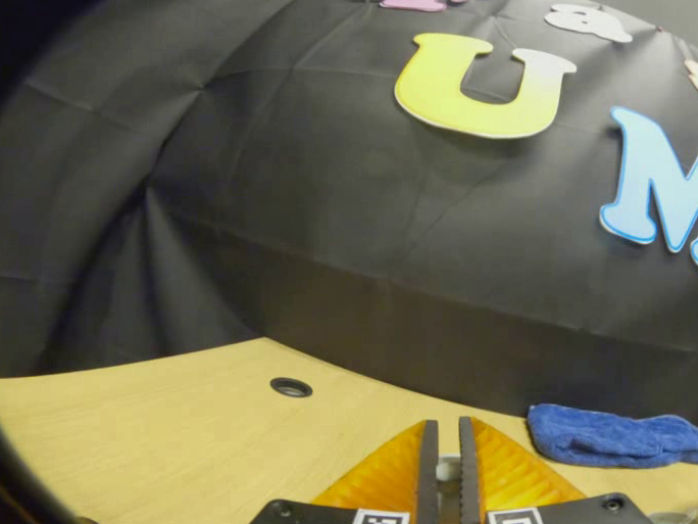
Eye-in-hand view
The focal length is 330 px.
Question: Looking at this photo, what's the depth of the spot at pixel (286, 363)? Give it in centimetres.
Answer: 51.3 centimetres.

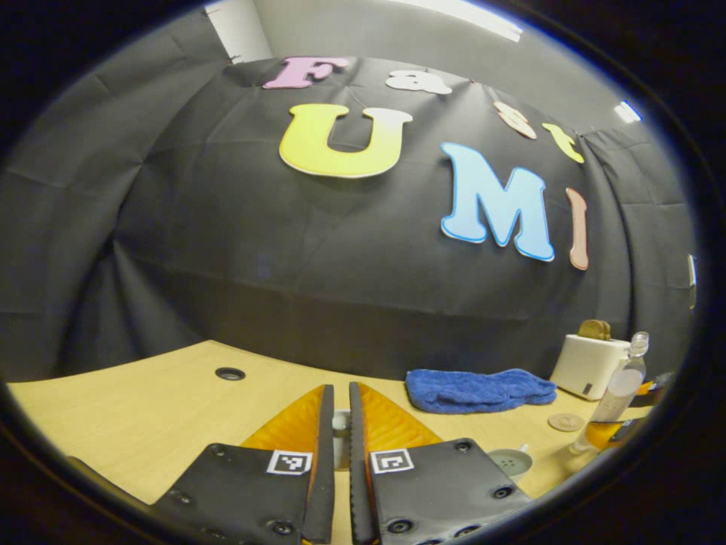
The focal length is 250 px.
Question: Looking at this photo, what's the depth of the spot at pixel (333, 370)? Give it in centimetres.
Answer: 51.6 centimetres.

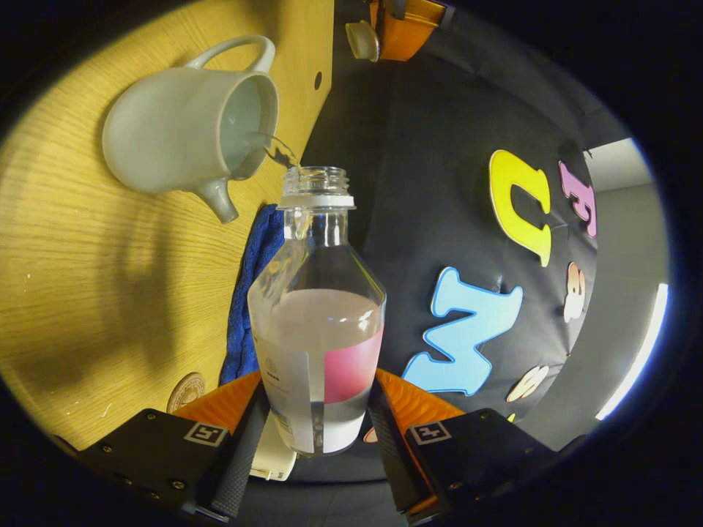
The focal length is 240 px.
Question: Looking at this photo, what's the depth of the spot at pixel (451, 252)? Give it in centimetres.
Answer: 48.2 centimetres.

